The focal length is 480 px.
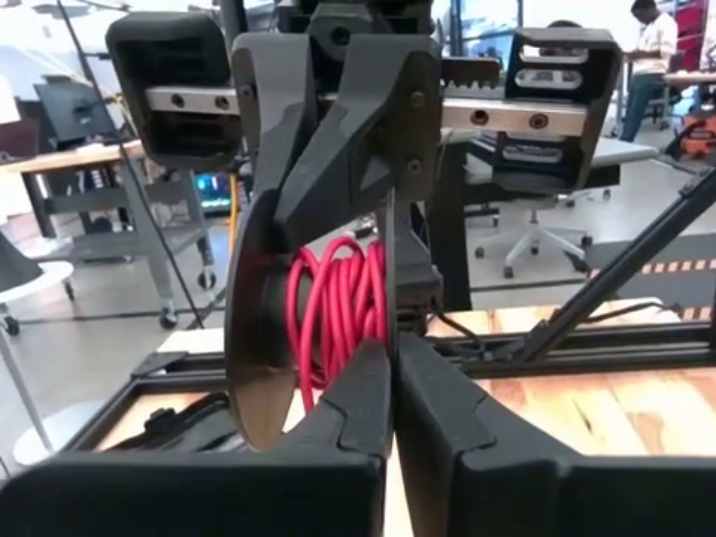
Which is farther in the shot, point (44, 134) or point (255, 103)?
point (44, 134)

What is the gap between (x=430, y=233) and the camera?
37.42 inches

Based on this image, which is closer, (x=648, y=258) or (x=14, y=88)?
(x=648, y=258)

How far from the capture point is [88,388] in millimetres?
2143

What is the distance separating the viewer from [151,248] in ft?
9.030

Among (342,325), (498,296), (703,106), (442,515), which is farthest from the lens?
(703,106)

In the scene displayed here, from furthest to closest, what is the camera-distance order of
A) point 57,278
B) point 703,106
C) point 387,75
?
point 703,106
point 57,278
point 387,75

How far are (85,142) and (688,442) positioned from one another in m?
3.944

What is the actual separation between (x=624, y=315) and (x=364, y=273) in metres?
0.653

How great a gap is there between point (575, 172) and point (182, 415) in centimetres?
51.3

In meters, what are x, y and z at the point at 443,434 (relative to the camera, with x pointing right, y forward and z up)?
(0.012, 0.066, -0.023)

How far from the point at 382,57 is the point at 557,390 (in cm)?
48.5

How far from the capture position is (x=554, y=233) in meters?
2.893

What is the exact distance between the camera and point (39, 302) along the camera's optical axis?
3332 millimetres

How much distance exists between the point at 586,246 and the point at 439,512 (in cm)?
302.9

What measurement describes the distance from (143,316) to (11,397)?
2.696 ft

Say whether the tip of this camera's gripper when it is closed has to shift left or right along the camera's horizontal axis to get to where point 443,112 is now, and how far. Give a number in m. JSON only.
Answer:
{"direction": "right", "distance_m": 0.024}

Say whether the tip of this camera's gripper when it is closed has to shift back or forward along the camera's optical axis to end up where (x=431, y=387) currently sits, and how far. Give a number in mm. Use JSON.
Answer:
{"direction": "back", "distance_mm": 32}

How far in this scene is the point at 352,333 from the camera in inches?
4.22

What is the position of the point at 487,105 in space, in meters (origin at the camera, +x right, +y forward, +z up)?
(0.047, 0.179, 0.060)

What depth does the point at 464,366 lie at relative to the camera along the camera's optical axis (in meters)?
0.578

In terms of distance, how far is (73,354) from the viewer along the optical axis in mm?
2498

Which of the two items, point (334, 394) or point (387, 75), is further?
point (387, 75)

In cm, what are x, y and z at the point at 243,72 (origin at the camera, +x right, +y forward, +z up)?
(-4.1, 17.2, 7.0)

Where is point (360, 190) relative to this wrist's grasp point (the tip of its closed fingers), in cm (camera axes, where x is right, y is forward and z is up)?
(-0.7, 4.5, 4.5)

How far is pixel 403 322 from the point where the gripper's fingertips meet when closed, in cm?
47.8

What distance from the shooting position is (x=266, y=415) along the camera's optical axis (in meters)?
0.126
